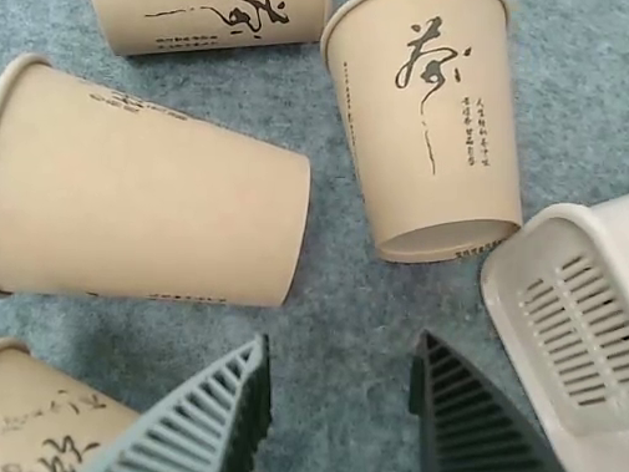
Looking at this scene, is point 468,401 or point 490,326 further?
point 490,326

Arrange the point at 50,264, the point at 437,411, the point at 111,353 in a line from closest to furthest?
the point at 437,411 → the point at 50,264 → the point at 111,353

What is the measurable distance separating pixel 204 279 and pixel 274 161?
0.039 meters

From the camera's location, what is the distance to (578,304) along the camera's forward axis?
0.525 ft

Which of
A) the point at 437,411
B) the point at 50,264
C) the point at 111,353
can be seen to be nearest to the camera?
the point at 437,411

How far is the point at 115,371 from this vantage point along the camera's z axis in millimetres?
181

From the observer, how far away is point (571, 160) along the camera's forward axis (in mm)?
242

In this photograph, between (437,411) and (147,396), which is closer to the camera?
(437,411)

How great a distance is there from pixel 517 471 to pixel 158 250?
106 mm

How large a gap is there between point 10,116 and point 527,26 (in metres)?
0.228

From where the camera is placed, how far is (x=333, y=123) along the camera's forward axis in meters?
0.232

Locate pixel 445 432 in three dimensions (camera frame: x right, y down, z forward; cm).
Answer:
(2.2, 3.4, 9.4)

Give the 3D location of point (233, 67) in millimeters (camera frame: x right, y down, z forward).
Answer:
(-33, -69, 236)

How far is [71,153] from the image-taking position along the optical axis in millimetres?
142

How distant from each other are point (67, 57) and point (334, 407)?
169mm

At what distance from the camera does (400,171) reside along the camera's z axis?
0.595 ft

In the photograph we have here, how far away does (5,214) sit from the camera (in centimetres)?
13.8

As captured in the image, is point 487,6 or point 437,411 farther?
point 487,6

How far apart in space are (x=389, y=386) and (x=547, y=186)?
0.367ft

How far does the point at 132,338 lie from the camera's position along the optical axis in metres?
0.186

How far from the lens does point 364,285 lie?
205 millimetres

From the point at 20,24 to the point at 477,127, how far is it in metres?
0.183

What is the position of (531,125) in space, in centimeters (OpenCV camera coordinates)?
(9.5, -4.8, 24.7)
